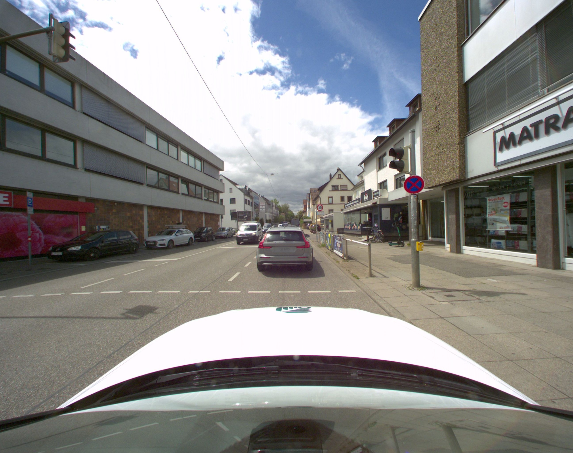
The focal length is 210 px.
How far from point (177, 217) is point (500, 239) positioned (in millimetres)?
25708

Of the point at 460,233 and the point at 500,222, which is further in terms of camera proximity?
the point at 460,233

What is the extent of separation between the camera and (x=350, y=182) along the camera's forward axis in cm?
4791

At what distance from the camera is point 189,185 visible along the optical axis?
26.1m

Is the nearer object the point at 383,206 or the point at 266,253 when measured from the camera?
the point at 266,253

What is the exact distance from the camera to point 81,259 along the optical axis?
10547 mm

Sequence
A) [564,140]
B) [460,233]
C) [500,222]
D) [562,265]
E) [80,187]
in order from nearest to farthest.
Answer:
1. [564,140]
2. [562,265]
3. [500,222]
4. [460,233]
5. [80,187]

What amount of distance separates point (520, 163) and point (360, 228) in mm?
14190

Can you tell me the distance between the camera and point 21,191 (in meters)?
10.9

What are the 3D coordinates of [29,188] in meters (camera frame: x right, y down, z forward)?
(-13.15, -1.82, 10.81)

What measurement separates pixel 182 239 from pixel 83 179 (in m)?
7.00

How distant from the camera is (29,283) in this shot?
643cm

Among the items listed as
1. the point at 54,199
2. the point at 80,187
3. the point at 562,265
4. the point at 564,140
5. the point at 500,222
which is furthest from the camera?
the point at 80,187

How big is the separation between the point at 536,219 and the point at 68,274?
15001 millimetres

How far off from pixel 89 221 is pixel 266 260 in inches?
590

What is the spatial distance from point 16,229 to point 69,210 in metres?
2.33

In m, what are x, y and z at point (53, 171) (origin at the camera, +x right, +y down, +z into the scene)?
(-13.07, -2.92, 11.83)

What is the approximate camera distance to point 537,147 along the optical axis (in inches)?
221

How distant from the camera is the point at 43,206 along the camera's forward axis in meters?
11.6

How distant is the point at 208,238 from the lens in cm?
2278

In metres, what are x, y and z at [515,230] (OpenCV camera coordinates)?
(7.92, 0.18, 7.54)

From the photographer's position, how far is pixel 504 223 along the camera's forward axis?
7224 mm

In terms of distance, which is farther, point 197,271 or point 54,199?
point 54,199
